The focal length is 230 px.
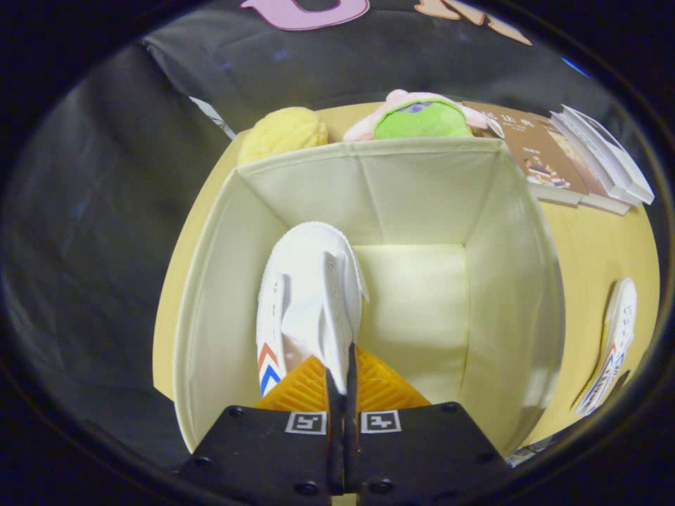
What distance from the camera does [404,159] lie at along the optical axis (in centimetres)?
13.7

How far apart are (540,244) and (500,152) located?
0.074 meters

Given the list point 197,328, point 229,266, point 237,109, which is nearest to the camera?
point 197,328

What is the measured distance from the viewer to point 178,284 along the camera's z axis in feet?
1.279

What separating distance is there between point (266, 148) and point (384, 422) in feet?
1.278

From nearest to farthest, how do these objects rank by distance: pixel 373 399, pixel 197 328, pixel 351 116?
pixel 373 399
pixel 197 328
pixel 351 116

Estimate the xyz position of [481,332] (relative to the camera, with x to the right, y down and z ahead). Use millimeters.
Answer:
(129, 81, 166)

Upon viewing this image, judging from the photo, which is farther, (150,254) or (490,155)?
(150,254)

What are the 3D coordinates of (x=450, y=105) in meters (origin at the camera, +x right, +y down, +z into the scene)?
(0.150, -0.233, 0.221)

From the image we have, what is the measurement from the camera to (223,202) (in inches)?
6.59

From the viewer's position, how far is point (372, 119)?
29.0cm

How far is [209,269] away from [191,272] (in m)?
0.015

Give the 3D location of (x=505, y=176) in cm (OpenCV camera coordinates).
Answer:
(10.7, -5.8, 11.1)

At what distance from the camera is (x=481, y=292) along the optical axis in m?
0.177

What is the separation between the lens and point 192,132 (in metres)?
0.539

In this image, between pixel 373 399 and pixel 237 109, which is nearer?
pixel 373 399

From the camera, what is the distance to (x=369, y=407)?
75 millimetres

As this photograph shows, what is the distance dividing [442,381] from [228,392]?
0.213m

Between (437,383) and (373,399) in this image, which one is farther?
(437,383)

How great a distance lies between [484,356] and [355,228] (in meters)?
0.190

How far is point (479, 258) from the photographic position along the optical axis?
18.8 centimetres

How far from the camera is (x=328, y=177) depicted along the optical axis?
6.61 inches

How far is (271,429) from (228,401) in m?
0.128
